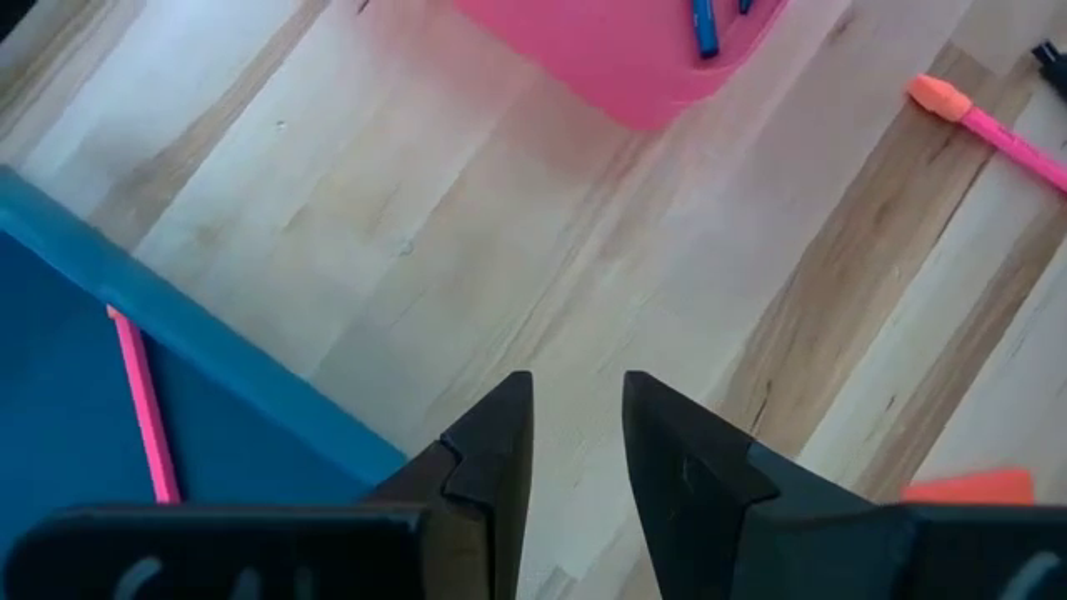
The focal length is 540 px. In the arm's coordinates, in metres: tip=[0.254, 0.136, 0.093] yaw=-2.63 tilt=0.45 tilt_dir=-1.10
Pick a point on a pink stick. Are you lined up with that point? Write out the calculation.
Pink stick: at (1006, 140)
Where the gripper would land: (557, 380)
Gap right in the image ≈ 0.191 m
Gap up in the image ≈ 0.101 m
Image right, in the arm's axes = (cos(yaw), sin(yaw)) = (cos(-2.63), sin(-2.63)) = (-0.872, -0.490)
Image up, in the arm's axes = (-sin(yaw), cos(yaw)) = (0.490, -0.872)
Move = gap right * image right + gap up * image up = 0.191 * (-0.872, -0.490) + 0.101 * (0.490, -0.872) = (-0.117, -0.182) m
New position = tip + move = (0.254, 0.136) + (-0.117, -0.182) = (0.137, -0.046) m
Distance to move = sqrt((-0.117)^2 + (-0.182)^2) = 0.216 m
Lined up (within 0.02 m)? 0.216 >= 0.02, so no
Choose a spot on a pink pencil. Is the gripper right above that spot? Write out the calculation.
Pink pencil: at (154, 435)
Where the gripper would land: (557, 380)
Gap right in the image ≈ -0.155 m
Gap up in the image ≈ -0.021 m
Image right, in the arm's axes = (cos(yaw), sin(yaw)) = (cos(-2.63), sin(-2.63)) = (-0.872, -0.490)
Image up, in the arm's axes = (-sin(yaw), cos(yaw)) = (0.490, -0.872)
Move = gap right * image right + gap up * image up = -0.155 * (-0.872, -0.490) + (-0.021) * (0.490, -0.872) = (0.125, 0.094) m
New position = tip + move = (0.254, 0.136) + (0.125, 0.094) = (0.379, 0.230) m
Distance to move = sqrt(0.125^2 + 0.094^2) = 0.156 m
Lined up (within 0.02 m)? 0.156 >= 0.02, so no
